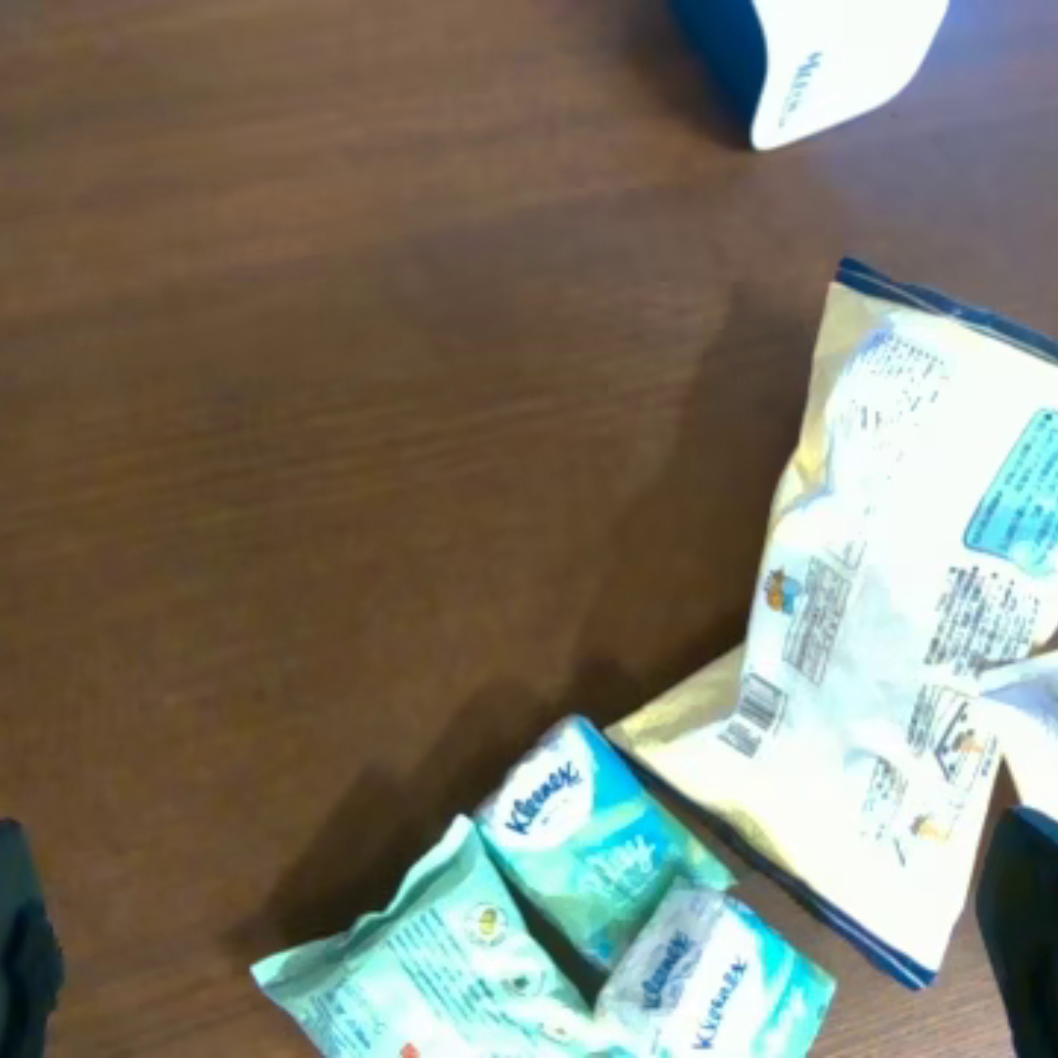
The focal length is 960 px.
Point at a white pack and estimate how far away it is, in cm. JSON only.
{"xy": [980, 445], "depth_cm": 33.5}
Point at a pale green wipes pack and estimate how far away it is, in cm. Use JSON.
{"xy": [433, 983], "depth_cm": 28.8}
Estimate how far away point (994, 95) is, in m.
0.442
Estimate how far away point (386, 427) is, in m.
0.371
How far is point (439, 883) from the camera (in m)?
0.299
